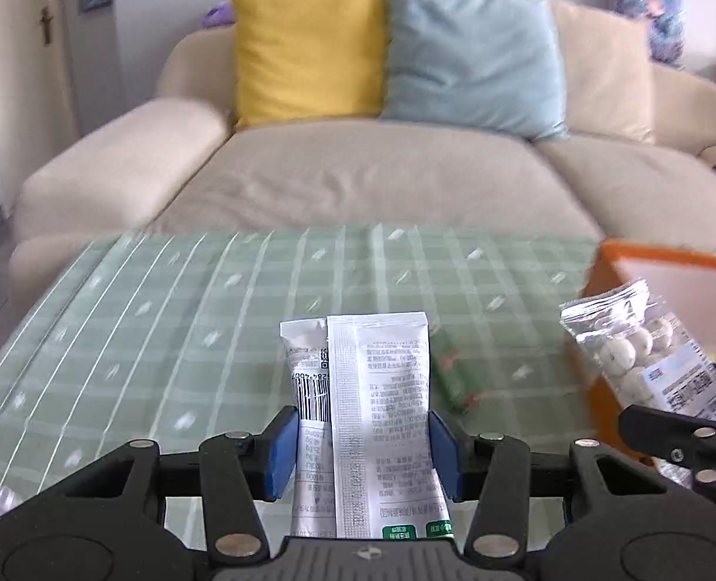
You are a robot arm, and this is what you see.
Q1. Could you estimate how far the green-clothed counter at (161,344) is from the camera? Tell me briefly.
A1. Depth: 39.0 cm.

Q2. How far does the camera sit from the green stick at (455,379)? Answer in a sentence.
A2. That's 33.0 cm.

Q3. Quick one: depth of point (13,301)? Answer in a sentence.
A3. It's about 60.1 cm away.

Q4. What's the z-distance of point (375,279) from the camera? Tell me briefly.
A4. Around 47.3 cm.

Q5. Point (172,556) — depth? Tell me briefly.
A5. 5.2 cm, roughly.

